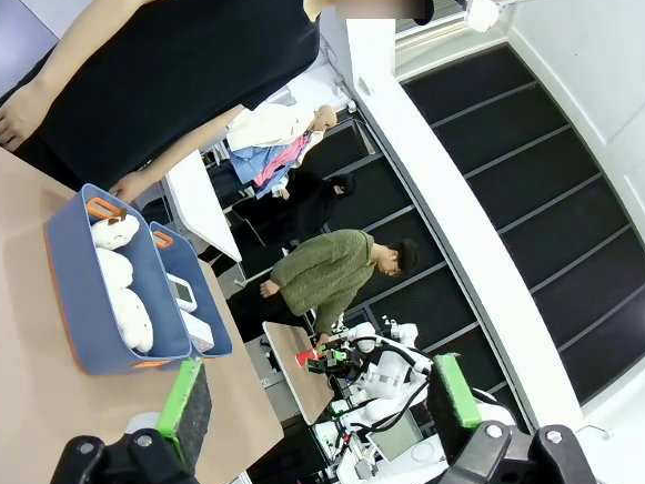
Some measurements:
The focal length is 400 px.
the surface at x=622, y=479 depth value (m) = 2.6
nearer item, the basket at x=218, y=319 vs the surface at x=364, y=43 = basket at x=218, y=319
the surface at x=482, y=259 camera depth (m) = 3.7
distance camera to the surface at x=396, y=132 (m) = 4.1
